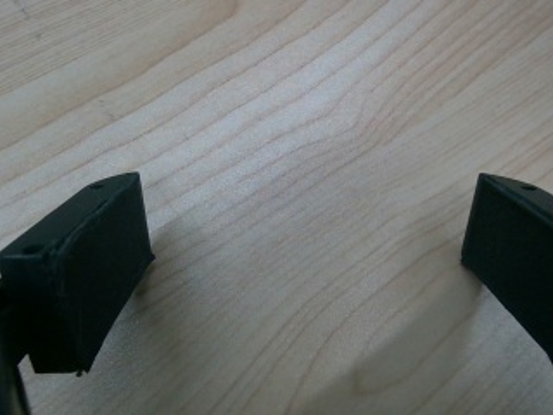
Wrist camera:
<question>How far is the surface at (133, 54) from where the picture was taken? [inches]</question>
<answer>5.1 in or so.</answer>
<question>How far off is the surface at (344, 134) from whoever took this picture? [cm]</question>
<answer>Approximately 11.8 cm.</answer>
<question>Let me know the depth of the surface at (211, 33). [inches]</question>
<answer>It's 5.3 in away.</answer>
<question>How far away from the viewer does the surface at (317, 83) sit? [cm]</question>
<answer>I'd say 12.6 cm.</answer>
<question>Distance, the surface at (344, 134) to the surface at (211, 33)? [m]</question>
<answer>I'd say 0.061 m.</answer>
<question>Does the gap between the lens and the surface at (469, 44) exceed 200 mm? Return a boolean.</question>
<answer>False</answer>
